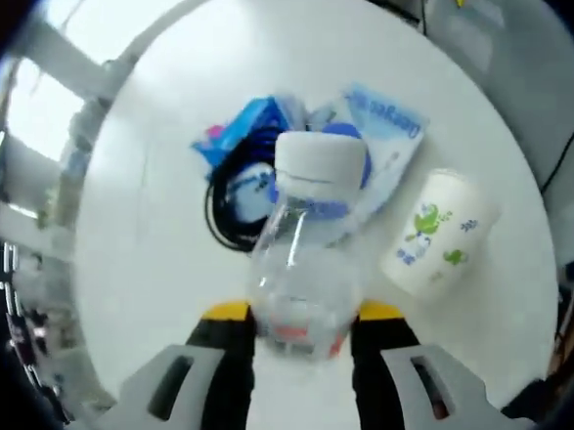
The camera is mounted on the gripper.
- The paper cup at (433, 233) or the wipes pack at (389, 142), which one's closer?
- the paper cup
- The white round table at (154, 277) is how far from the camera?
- About 0.255 m.
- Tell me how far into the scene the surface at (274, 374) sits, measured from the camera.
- Depth: 0.167 m.
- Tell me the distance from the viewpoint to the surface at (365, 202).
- The surface at (365, 202) sits about 0.170 m away.
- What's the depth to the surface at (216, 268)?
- The camera is 0.219 m from the surface at (216, 268).
